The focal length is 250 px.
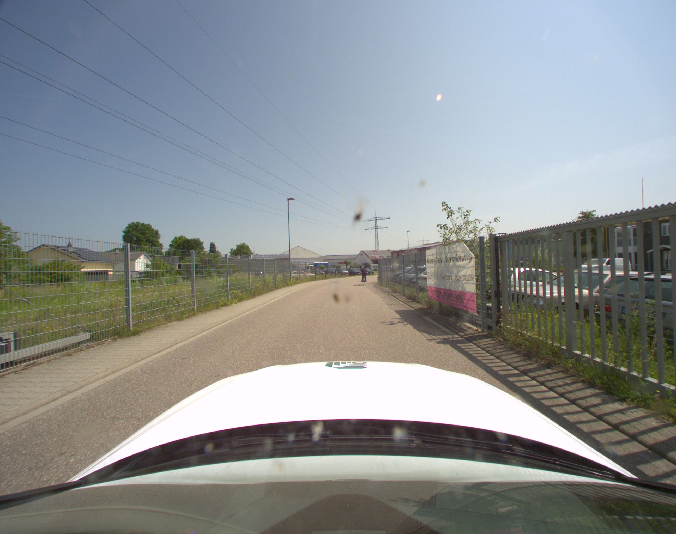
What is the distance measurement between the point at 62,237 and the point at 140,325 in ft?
8.14

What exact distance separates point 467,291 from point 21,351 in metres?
8.51

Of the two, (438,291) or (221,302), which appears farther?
(221,302)

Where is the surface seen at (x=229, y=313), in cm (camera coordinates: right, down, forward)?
(-371, 155, 827)

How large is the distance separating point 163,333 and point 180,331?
323 millimetres

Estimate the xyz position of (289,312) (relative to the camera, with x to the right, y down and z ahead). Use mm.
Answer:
(-1809, 1571, 8554)

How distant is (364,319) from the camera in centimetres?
729

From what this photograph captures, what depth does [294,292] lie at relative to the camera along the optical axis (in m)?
15.3

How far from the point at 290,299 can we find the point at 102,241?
25.2 feet

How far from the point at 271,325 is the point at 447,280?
508cm

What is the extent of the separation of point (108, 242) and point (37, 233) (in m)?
1.25

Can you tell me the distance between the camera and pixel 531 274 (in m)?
4.53

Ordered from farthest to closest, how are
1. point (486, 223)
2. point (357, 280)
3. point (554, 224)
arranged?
1. point (357, 280)
2. point (486, 223)
3. point (554, 224)

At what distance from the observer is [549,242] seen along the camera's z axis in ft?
13.4

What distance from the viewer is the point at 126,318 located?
5702 mm

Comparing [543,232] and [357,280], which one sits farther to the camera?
[357,280]

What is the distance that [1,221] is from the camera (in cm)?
2157

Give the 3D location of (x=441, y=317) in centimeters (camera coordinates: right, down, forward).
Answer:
(280, 144, 715)

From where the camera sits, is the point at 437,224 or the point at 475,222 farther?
the point at 475,222

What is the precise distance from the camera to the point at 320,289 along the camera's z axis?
17350mm

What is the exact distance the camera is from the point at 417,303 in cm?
976

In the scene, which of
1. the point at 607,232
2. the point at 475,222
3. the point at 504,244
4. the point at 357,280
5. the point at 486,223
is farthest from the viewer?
the point at 357,280

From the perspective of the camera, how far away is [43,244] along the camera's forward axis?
13.8 ft
